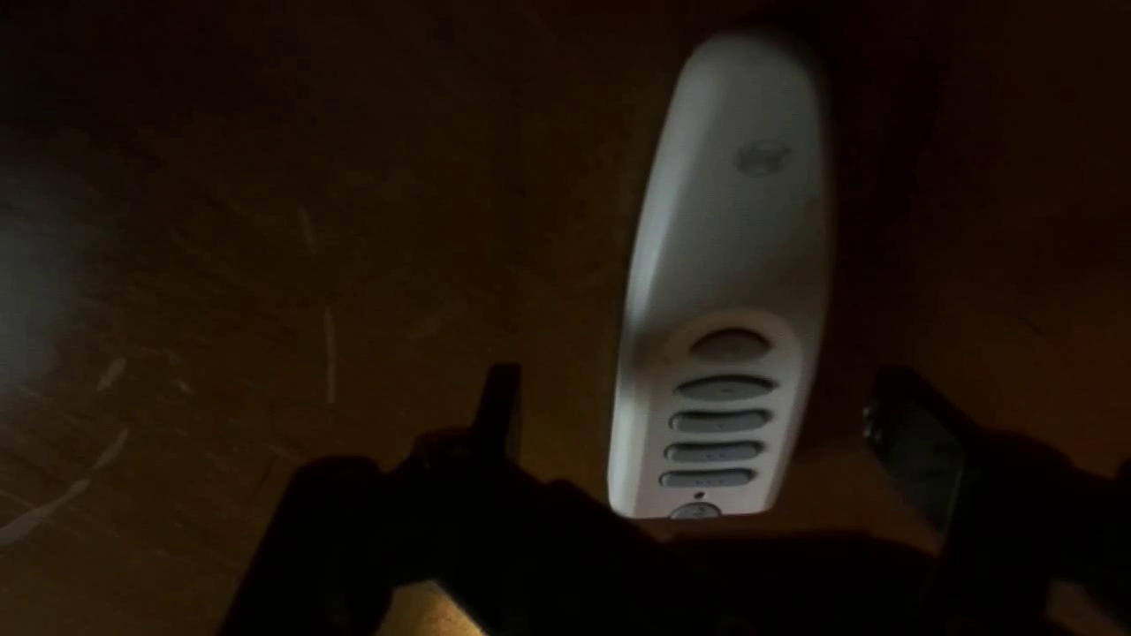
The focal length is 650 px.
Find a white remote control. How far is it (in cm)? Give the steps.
Pixel: (732, 257)
Edge pixels: (631, 265), (828, 290)
Apparent size = sqrt((828 - 631)**2 + (290 - 265)**2) = 199 px
Real size ~ 4.9 cm
Depth = focal length * real size / apparent size = 650 * 4.9 / 199 = 16.0 cm
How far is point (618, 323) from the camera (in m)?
0.188
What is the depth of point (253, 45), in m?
0.145
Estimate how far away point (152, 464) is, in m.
0.197
